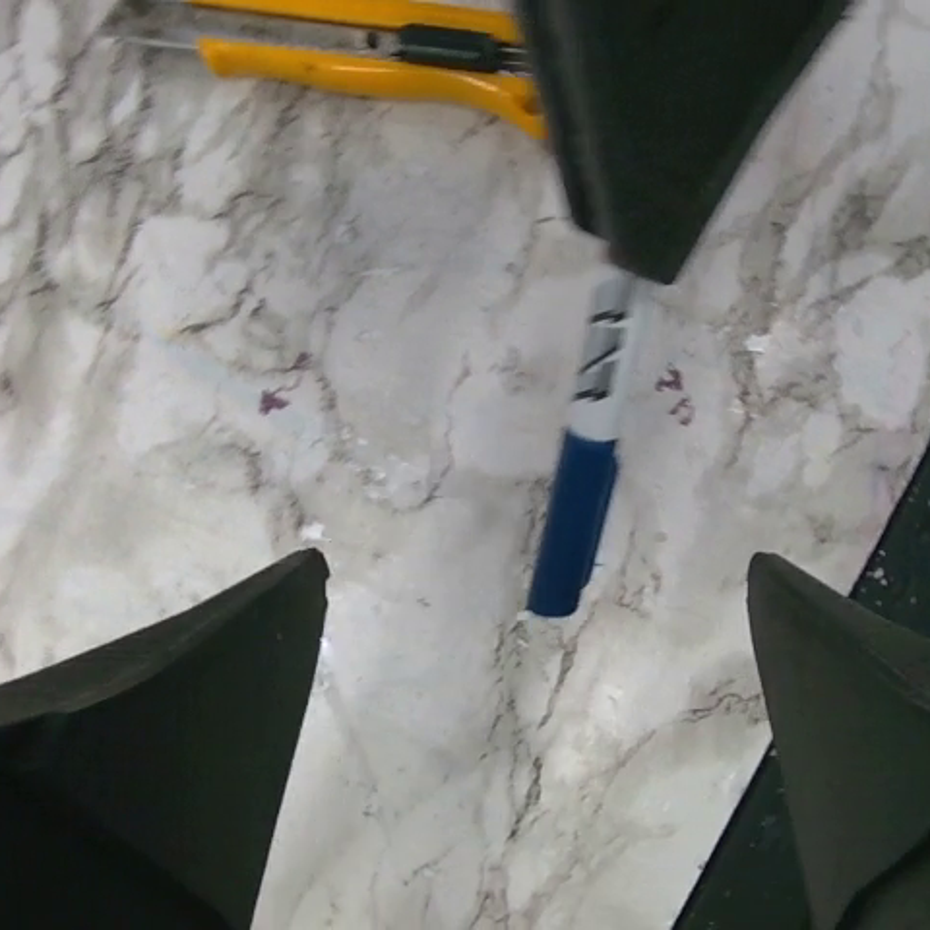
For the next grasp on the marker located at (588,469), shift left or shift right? right
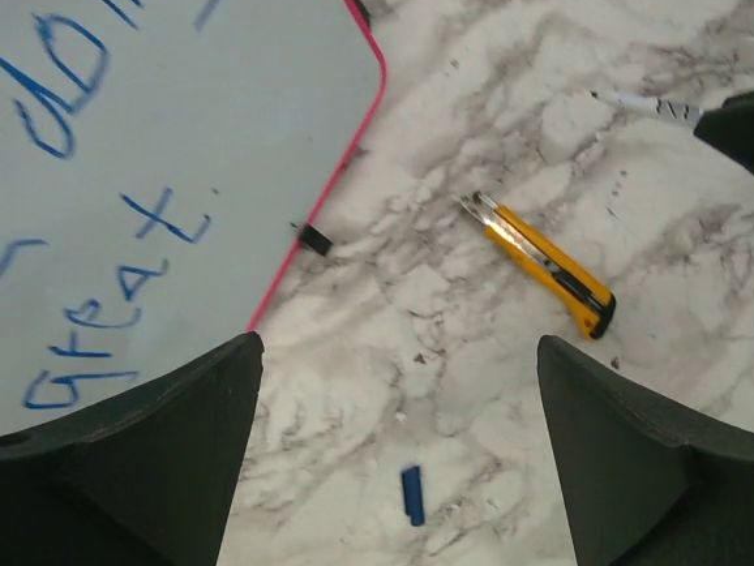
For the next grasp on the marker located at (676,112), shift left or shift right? right
